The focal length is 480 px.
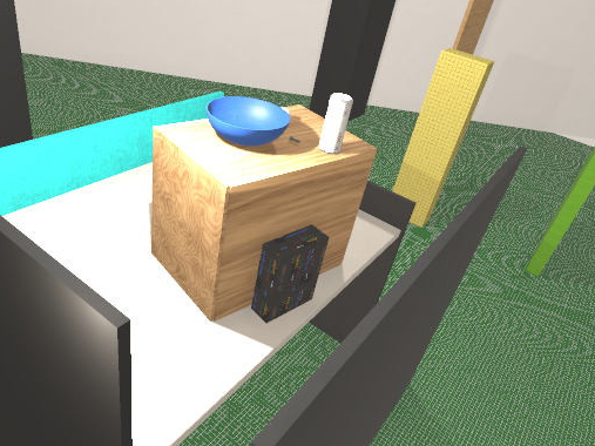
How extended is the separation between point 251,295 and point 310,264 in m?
0.168

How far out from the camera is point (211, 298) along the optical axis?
3.631 ft

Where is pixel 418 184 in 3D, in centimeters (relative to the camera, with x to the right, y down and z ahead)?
(69.9, -22.2, 283.1)

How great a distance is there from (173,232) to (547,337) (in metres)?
1.935

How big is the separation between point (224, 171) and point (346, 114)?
32.0 cm

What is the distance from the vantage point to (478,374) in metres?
2.028

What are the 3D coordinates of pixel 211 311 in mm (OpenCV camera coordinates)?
(-204, 210, 1125)

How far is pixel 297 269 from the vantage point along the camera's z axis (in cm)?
114.1

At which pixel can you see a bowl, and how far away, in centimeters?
[247, 117], 119.2 centimeters

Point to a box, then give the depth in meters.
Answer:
[288, 271], 1.116 meters

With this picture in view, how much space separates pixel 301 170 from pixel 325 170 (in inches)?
3.37

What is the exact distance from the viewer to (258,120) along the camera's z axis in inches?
46.91

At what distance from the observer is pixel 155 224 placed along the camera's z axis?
1.238 m

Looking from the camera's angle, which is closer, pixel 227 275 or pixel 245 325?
pixel 227 275

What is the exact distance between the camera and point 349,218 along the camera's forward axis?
1.319 meters

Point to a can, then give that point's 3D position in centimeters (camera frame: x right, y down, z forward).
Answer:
[336,122], at (8.8, -23.1, 110.8)

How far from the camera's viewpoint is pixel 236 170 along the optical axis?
39.41 inches

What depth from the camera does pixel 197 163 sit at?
0.996 metres

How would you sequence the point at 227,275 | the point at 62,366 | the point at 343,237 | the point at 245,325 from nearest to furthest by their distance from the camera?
the point at 62,366
the point at 227,275
the point at 245,325
the point at 343,237

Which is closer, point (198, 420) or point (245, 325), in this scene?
point (198, 420)
